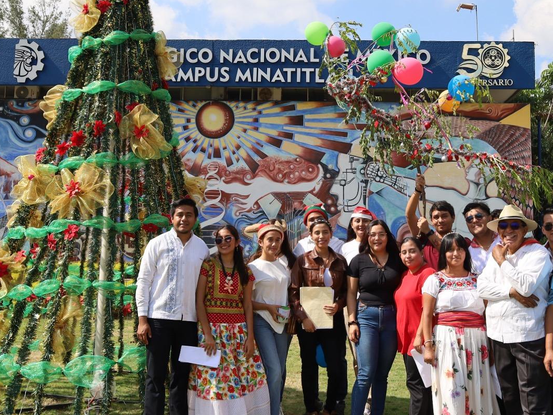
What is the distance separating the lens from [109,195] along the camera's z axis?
18.3ft

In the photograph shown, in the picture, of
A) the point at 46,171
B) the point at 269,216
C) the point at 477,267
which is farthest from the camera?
the point at 269,216

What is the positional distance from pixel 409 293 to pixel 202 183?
105 inches

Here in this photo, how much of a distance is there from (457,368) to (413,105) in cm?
275

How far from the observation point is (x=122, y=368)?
21.5 feet

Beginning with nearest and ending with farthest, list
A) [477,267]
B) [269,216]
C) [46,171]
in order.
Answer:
1. [477,267]
2. [46,171]
3. [269,216]

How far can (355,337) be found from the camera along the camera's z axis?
194 inches

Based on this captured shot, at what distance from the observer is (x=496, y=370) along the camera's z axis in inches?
172

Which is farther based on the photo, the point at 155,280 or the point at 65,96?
the point at 65,96

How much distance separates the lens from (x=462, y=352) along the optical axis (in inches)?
174

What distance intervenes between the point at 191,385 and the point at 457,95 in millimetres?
3930

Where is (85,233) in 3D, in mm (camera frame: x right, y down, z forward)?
(-1605, 218, 5729)

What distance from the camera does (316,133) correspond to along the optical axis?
20.3 metres

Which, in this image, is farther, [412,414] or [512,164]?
[512,164]

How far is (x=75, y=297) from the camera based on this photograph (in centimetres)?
601

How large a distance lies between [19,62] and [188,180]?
1709cm

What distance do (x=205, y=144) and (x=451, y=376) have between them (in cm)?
1707

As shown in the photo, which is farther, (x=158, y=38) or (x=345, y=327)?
(x=158, y=38)

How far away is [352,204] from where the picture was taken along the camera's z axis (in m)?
20.2

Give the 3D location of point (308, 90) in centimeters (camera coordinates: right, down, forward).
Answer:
(106, -376, 2091)

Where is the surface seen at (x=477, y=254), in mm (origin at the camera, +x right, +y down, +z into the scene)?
(1536, 355, 4899)

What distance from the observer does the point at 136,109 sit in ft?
18.7

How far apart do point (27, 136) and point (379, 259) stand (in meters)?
19.4
